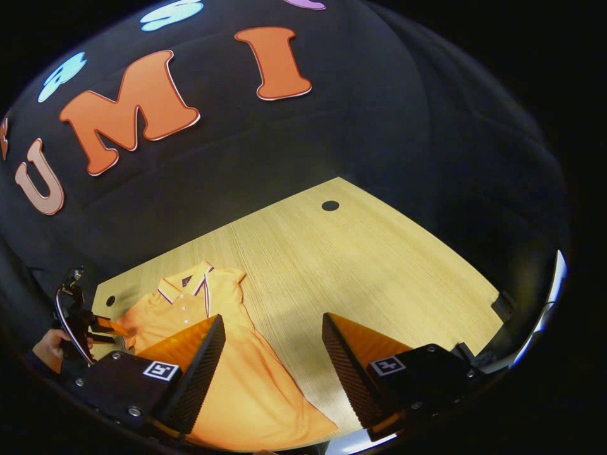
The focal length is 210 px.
Input: camera distance: point (257, 218) less than the shirt at (239, 378)? Write 1 for yes and 0 for no.
Output: 0
Input: From the viewpoint of this shot, is point (169, 162) under 80 cm away? Write 1 for yes and 0 for no.
Output: 1
Input: Point (272, 263) — depth? A rough figure will do.
Output: 48 cm.
Input: Where along the depth axis is point (413, 232), counting from the camera? A rough figure will do.
Output: 47 cm.
Input: Can you estimate how far point (272, 263) is from the shirt at (239, 378)? A rough figure will do.
Output: 31 cm.
Input: Find the distance between point (299, 261) and the camera. A rough figure will do.
Output: 47 cm.
Input: Please give distance of point (308, 89) from point (299, 261). A rough figure will do.
Output: 53 cm.
Input: I want to know how far point (257, 218) is from point (169, 162). A rough figure will do.
Output: 34 cm.
